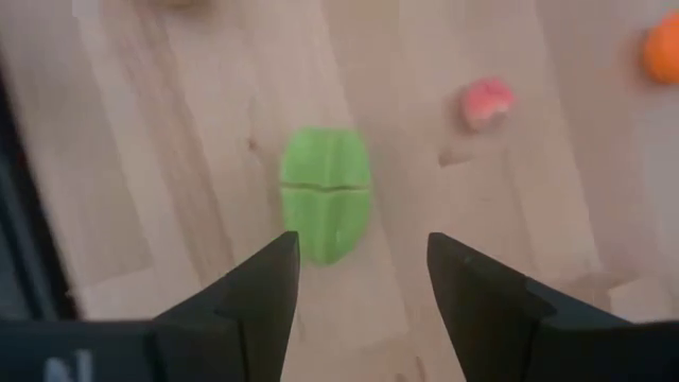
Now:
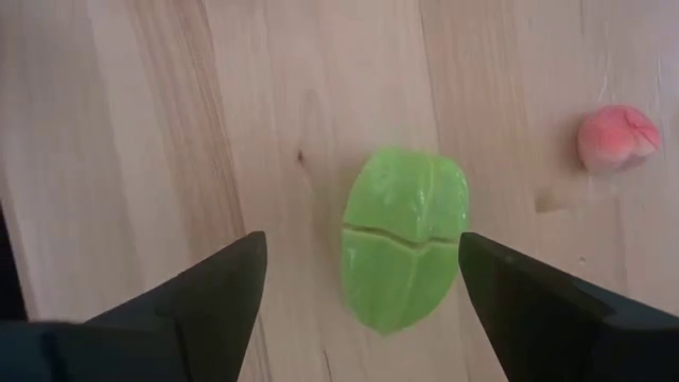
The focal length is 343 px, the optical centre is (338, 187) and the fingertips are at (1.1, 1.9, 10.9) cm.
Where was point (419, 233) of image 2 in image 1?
[331, 183]
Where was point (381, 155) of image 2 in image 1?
[301, 133]
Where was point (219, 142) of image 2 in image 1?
[191, 142]
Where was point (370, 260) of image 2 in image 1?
[303, 208]
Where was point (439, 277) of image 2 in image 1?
[356, 215]
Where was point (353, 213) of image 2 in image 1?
[287, 177]
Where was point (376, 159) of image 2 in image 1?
[297, 137]
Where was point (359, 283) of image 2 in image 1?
[297, 226]
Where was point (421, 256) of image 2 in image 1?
[335, 198]
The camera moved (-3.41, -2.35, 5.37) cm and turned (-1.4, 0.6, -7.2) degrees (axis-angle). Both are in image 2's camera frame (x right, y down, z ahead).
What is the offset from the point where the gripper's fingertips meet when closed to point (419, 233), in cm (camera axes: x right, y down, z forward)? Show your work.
Same point in image 1: (331, 183)
Lens distortion: small
Without the rotation = (331, 183) rotated by (1.4, -0.6, 7.2) degrees = (328, 174)
Disparity in x = 328 - 419 = -91 px
Pixels from centre = 328 - 338 = -10 px
Depth = (focal length × move right - pixels from centre × move ahead) / disparity = (343 × (-3.41) - (-10) × 5.37) / (-91) = (-1169.63 - (-53.7)) / (-91) = -1115.93 / (-91) = 12.3 cm
Right of the camera = (x - centre x) × depth / focal length = (419 - 338) × 12.3 / 343 = 2.9 cm
Down from the camera = (y - centre y) × depth / focal length = (233 - 187) × 12.3 / 343 = 1.6 cm
From the fingertips = (right, down, depth) - fingertips = (2.9, 1.6, 12.3) - (1.1, 1.9, 10.9) = (1.8, -0.3, 1.4) cm
If I closed now, would that point be between the fingertips? maybe
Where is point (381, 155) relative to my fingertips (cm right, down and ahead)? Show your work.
Same point in image 1: (301, 133)
Lens distortion: small
Without the rotation = (301, 133) rotated by (1.4, -0.6, 7.2) degrees = (305, 120)
Disparity in x = 305 - 381 = -76 px
Pixels from centre = 305 - 338 = -33 px
Depth = (focal length × move right - pixels from centre × move ahead) / disparity = (343 × (-3.41) - (-33) × 5.37) / (-76) = (-1169.63 - (-177.21)) / (-76) = -992.42 / (-76) = 13.1 cm
Right of the camera = (x - centre x) × depth / focal length = (381 - 338) × 13.1 / 343 = 1.6 cm
Down from the camera = (y - centre y) × depth / focal length = (155 - 187) × 13.1 / 343 = -1.2 cm
From the fingertips = (right, down, depth) - fingertips = (1.6, -1.2, 13.1) - (1.1, 1.9, 10.9) = (0.5, -3.1, 2.2) cm
If I closed now, would that point be between the fingertips? no
